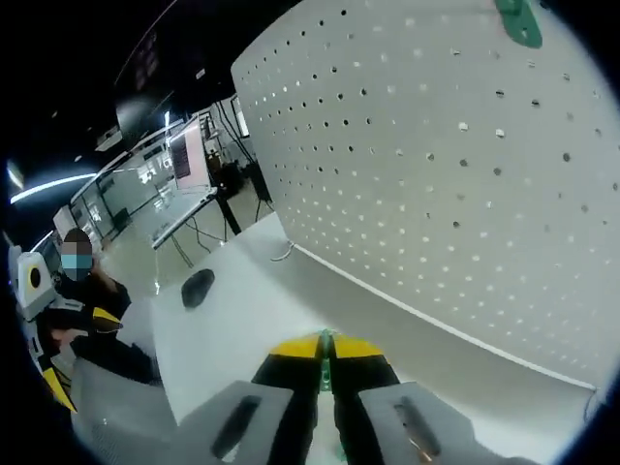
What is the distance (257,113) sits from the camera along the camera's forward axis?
251mm

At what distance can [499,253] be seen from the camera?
119mm

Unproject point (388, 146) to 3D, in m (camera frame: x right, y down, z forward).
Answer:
(0.053, -0.074, 0.149)

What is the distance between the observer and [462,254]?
0.150m

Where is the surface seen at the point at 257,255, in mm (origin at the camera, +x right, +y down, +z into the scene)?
(-145, 38, 433)

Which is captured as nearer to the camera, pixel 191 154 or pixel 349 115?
pixel 349 115

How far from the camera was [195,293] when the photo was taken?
34.9cm

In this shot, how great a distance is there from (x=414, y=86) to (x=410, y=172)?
70 millimetres

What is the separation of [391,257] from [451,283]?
2.99 inches

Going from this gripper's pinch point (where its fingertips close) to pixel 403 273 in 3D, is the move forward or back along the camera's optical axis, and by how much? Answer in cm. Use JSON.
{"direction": "forward", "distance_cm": 9.7}

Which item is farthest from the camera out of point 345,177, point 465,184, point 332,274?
point 332,274

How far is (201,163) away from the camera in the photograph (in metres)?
0.506

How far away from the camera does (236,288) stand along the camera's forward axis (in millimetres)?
363

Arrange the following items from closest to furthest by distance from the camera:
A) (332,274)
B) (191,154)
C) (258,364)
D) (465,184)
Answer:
1. (465,184)
2. (258,364)
3. (332,274)
4. (191,154)

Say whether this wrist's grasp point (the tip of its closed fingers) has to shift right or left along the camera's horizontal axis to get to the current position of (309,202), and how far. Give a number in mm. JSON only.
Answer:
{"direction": "left", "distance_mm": 31}

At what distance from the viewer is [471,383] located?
0.474 feet

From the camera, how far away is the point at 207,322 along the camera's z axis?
30.3 centimetres

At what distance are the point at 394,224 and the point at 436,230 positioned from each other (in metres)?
0.045

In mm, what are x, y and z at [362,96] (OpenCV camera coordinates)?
(32, -114, 135)

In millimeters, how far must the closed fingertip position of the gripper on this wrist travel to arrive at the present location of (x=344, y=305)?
168

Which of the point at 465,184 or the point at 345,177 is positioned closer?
the point at 465,184

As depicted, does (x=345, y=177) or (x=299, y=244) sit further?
(x=299, y=244)

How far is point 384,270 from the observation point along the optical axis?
0.250 metres

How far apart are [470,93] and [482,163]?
4.8 centimetres

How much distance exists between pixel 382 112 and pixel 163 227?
610 millimetres

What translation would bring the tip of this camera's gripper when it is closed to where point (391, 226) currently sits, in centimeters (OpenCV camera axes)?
(5.7, -6.7, 7.1)

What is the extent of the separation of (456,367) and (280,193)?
36.8 centimetres
